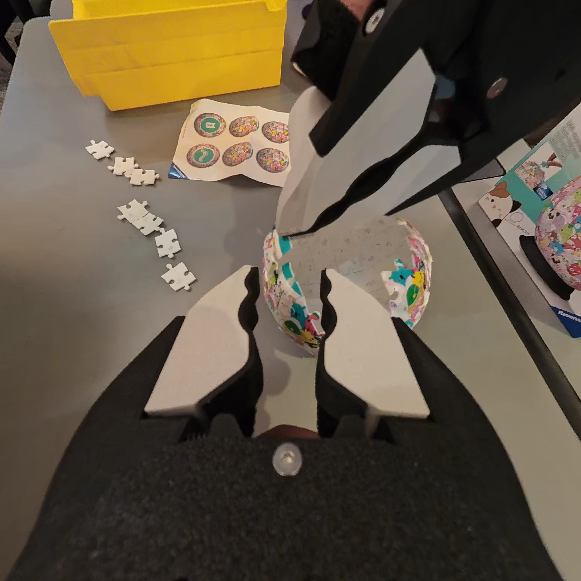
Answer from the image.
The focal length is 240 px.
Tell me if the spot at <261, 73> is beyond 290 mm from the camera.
Yes

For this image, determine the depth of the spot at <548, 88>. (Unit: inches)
That's 3.5 in.

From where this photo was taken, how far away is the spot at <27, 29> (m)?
0.435 m or so.

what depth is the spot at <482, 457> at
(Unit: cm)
About 5.3 cm from the camera.

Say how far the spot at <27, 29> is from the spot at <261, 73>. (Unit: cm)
Somewhere around 44.8 cm.

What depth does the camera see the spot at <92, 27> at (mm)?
It's about 277 mm away.

